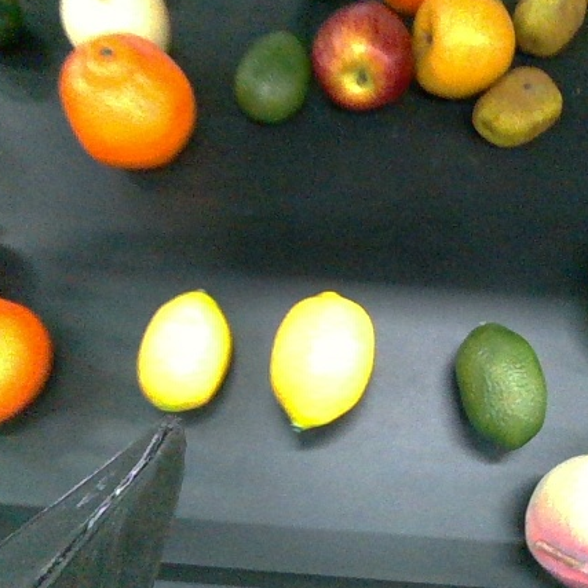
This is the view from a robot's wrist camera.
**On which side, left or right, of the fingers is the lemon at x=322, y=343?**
left

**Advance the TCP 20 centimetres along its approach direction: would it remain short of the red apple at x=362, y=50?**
yes

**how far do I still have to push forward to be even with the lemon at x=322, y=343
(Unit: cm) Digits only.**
19.0

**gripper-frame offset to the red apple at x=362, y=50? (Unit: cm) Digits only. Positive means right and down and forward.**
(-0.6, -3.7, 37.0)

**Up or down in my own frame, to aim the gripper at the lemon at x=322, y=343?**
down

